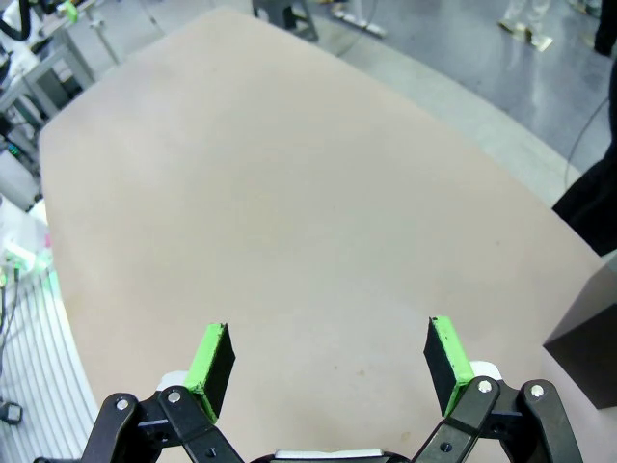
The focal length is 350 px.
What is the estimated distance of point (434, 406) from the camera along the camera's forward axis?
300mm

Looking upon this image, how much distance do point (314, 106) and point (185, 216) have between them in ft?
0.835

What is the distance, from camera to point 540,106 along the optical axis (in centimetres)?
154.8

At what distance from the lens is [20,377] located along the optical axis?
1.785ft

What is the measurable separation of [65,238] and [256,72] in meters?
0.449

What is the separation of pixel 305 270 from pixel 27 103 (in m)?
2.681

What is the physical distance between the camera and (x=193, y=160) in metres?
0.511

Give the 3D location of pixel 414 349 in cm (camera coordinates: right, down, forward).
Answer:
(10.6, 10.9, 33.1)

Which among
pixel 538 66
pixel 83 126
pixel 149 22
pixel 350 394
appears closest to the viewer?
pixel 350 394

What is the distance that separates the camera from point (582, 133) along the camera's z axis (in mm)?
1414

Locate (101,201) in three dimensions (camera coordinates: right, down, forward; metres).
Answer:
(-0.343, -0.065, 0.513)

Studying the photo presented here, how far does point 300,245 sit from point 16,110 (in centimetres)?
258.7

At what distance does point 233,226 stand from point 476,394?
38.6 centimetres

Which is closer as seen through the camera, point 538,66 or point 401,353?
point 401,353

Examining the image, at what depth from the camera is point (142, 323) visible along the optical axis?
39.7 cm

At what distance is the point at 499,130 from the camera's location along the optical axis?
150.5cm

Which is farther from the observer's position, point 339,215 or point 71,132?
point 71,132

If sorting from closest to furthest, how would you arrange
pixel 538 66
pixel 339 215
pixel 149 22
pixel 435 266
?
1. pixel 435 266
2. pixel 339 215
3. pixel 538 66
4. pixel 149 22

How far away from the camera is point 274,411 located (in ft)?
1.068

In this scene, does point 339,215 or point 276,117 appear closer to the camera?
point 339,215

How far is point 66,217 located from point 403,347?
575 mm

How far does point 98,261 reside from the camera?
0.456 m

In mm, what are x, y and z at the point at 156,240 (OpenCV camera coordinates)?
(-208, 0, 452)
